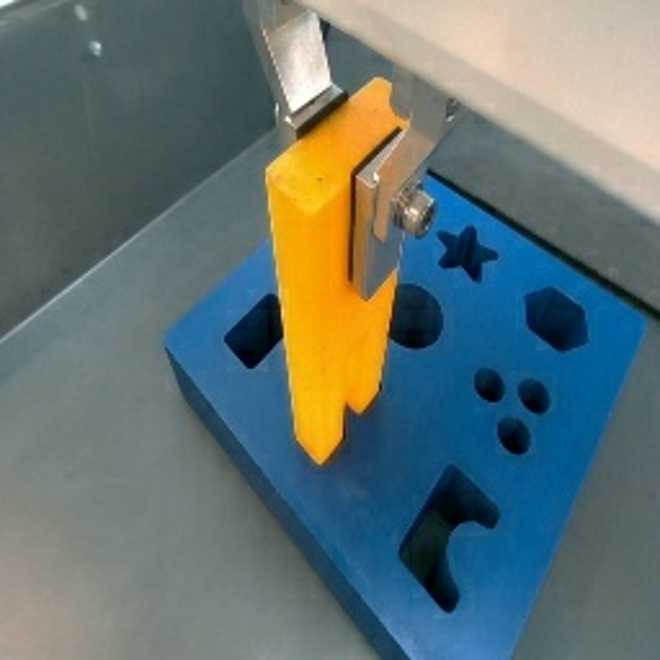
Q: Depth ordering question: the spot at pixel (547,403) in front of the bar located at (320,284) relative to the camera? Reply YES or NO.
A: NO
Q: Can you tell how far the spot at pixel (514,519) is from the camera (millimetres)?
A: Close to 204 millimetres.
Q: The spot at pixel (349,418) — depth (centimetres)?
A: 23.2 centimetres or so.
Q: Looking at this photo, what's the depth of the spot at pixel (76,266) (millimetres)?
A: 347 millimetres or so.
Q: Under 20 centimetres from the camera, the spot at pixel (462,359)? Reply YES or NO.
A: NO
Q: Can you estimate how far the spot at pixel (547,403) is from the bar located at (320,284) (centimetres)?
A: 17.8 centimetres
